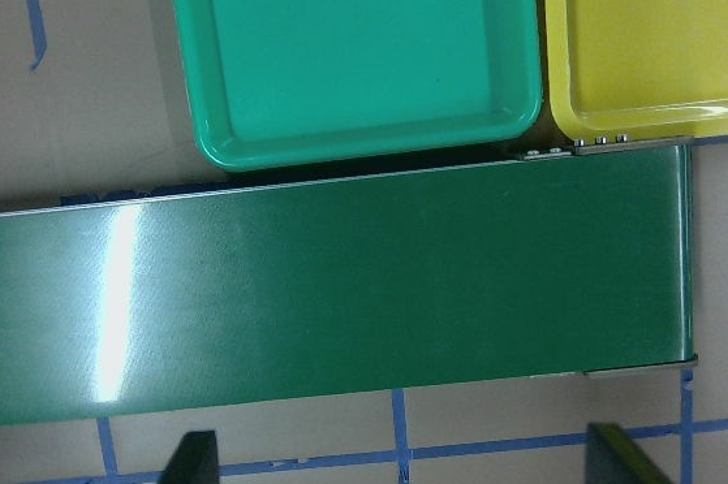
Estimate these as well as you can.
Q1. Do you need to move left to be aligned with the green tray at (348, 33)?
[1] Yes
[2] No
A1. 1

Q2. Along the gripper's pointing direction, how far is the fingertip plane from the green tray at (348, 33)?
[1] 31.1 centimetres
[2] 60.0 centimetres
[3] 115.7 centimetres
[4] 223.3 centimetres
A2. 1

